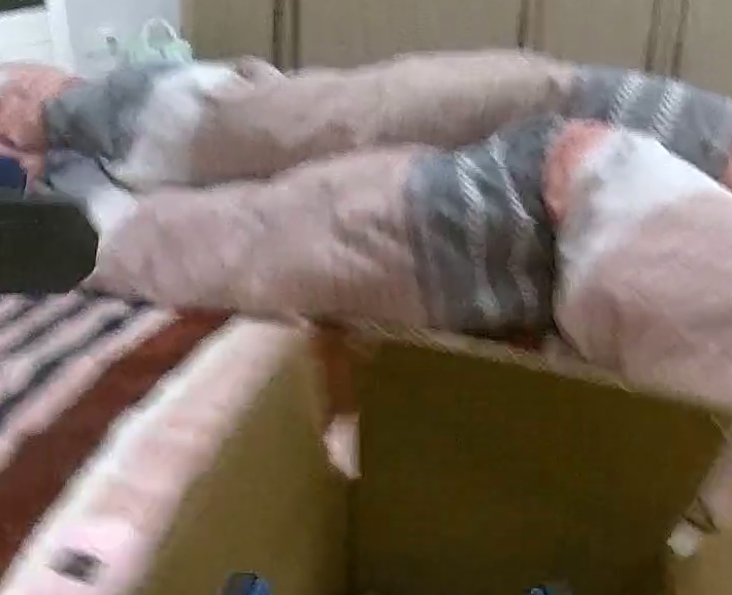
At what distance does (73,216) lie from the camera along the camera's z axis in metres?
0.107

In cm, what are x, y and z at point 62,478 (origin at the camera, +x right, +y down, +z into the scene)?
(-21.0, 11.5, 38.7)

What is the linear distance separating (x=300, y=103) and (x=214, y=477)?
0.550 metres

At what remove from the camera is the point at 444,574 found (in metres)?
0.247

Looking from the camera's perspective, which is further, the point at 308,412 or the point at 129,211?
the point at 129,211

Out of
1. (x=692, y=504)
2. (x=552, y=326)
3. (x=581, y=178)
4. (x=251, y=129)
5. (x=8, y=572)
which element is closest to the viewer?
(x=692, y=504)

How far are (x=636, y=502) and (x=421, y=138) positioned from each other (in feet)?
1.544

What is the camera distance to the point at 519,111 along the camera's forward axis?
0.580 meters

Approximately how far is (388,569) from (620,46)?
197.1cm

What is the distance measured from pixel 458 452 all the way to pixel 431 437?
0.011 metres

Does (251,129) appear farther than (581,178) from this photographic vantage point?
Yes

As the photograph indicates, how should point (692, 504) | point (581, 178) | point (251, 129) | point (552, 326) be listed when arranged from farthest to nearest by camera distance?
point (251, 129)
point (552, 326)
point (581, 178)
point (692, 504)

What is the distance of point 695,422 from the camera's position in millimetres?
177

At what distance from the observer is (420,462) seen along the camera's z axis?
219 mm

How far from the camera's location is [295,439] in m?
0.204

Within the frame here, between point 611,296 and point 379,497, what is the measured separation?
23.0 cm

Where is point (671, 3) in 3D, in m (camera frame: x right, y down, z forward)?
(0.921, -0.975, 1.685)

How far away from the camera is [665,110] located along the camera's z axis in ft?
1.788

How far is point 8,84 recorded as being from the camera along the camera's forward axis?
0.849m

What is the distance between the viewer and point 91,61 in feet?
5.941

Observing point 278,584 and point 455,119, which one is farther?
point 455,119

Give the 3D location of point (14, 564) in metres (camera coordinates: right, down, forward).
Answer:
(-0.217, 0.150, 0.318)

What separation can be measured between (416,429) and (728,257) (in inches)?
10.29
